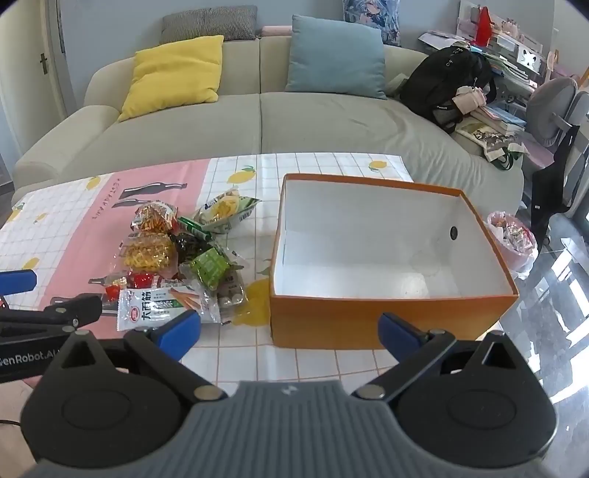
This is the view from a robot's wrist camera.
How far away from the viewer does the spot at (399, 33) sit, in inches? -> ~42.3 inches
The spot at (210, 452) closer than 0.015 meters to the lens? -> no
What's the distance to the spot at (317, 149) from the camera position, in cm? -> ~71.6 centimeters
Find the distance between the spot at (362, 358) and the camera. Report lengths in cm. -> ~32.3 centimeters
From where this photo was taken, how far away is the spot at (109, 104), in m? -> ~1.057 meters
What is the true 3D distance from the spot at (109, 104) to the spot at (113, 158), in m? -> ~0.704 meters
